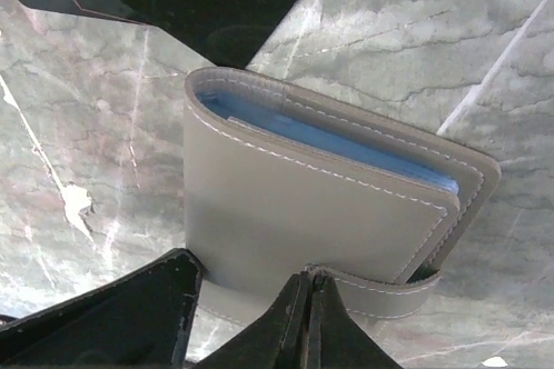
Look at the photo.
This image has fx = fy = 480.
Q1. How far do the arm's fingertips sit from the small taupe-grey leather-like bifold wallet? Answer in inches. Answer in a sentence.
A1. The small taupe-grey leather-like bifold wallet sits 1.4in from the gripper's fingertips.

